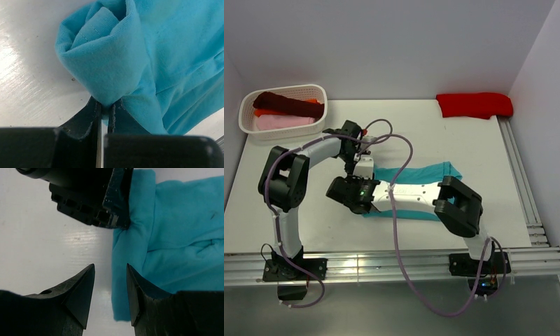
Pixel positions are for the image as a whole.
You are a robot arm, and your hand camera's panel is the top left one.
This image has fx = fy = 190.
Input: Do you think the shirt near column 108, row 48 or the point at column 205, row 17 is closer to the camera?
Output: the shirt near column 108, row 48
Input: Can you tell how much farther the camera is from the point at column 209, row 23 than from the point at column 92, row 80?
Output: 4.1 centimeters
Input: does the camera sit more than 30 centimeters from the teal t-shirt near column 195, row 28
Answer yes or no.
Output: no
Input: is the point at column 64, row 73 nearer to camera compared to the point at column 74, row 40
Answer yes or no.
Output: no
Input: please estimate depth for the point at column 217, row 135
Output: 32.3 centimeters
